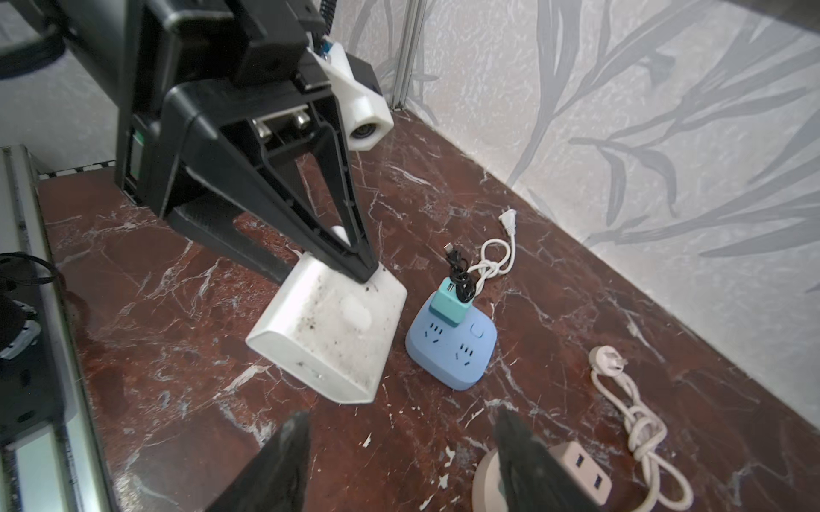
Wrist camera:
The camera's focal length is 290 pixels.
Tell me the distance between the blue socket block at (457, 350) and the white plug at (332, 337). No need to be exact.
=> 26cm.
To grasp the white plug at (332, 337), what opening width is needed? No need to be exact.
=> 5cm.
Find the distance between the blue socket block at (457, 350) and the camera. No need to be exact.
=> 34cm.
